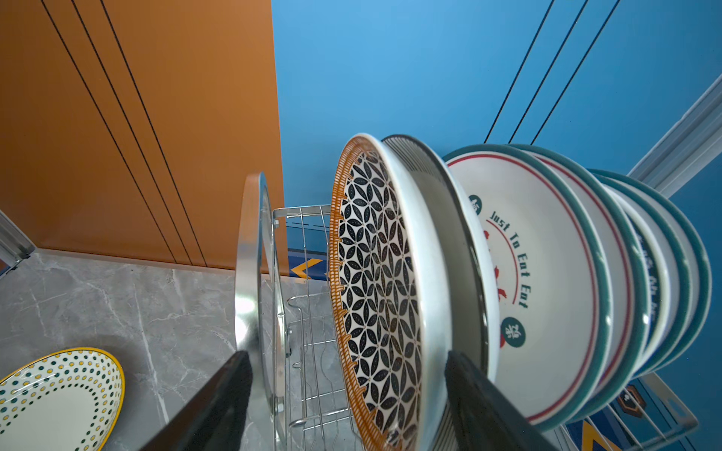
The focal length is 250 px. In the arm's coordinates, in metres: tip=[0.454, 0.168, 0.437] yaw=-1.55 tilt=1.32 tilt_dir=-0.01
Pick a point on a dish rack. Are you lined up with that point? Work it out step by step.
Dish rack: at (248, 274)
Where the gripper would land if lowered vertically: below the image
Error right in the image ≈ -0.056 m
Error up in the image ≈ 0.046 m
Image right, in the arm's axes = (cos(yaw), sin(yaw)) = (cos(-1.55), sin(-1.55)) = (0.021, -1.000)
Image up, in the arm's axes = (-sin(yaw), cos(yaw)) = (1.000, 0.021)
Move = error right × image right + error up × image up = -0.056 × (0.021, -1.000) + 0.046 × (1.000, 0.021) = (0.045, 0.057) m
New position = tip + move = (0.454, 0.168) + (0.045, 0.057) = (0.499, 0.225) m
Distance to move = √(0.045² + 0.057²) = 0.073 m
Lined up (within 0.02 m)? 0.073 ≥ 0.02, so no
